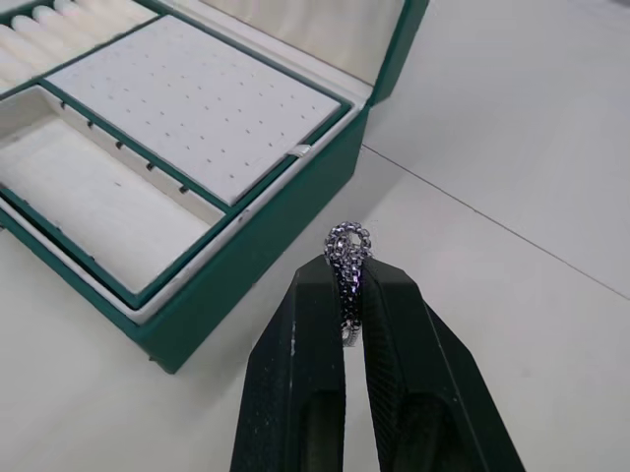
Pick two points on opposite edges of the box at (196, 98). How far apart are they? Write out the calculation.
Actual size ≈ 16.7 cm
Opposite edges: (116, 26), (320, 209)
Size in the image = √((320 - 116)² + (209 - 26)²) = 274 px
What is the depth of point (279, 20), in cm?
23.9
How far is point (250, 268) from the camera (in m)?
0.196
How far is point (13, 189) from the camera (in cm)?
18.4
